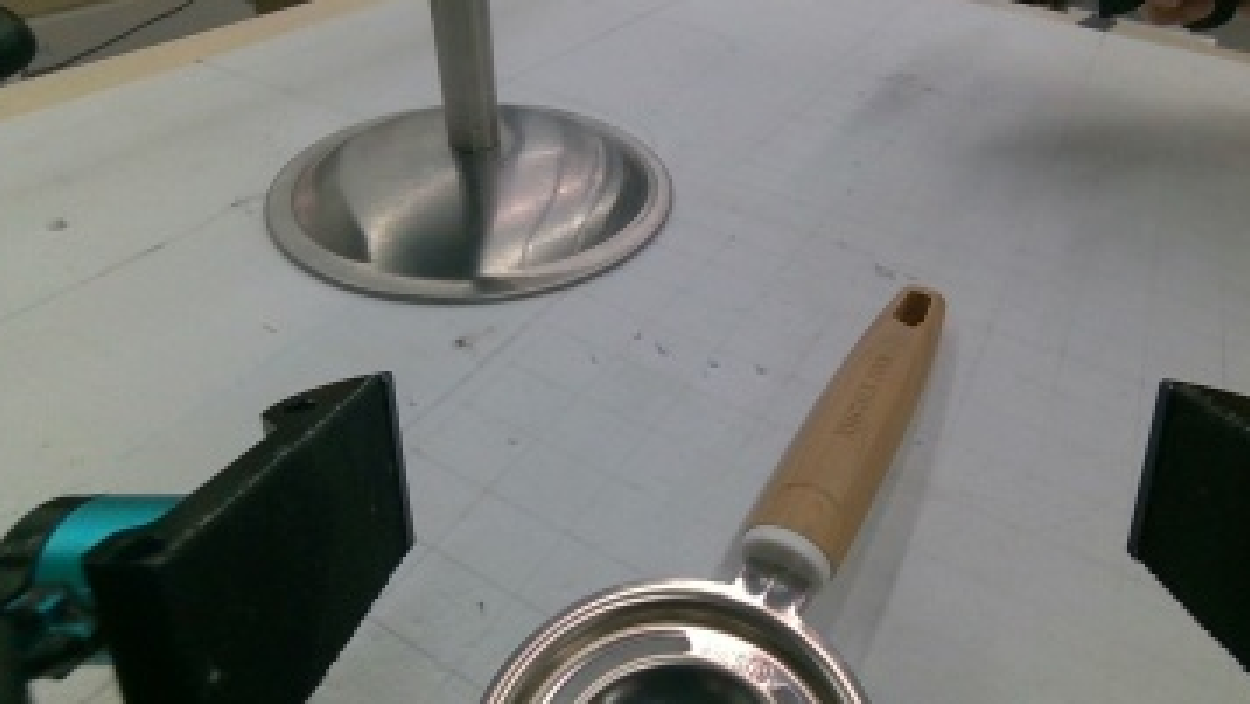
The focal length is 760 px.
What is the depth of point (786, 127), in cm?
35.8
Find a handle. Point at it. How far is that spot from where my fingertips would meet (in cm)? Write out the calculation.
Where the fingertips would meet: at (758, 414), depth: about 11.4 cm
Handle: at (810, 513), depth: about 16.3 cm
Ahead = object depth - fingertip depth = 16.3 - 11.4 = 4.9 cm
Right of the fingertips: about 1.5 cm
Down from the fingertips: about 2.4 cm
Total distance = sqrt(ahead^2 + right^2 + down^2) = sqrt(4.9^2 + 1.5^2 + 2.4^2) = 5.7 cm
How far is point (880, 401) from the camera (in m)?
0.196
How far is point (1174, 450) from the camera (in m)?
0.089
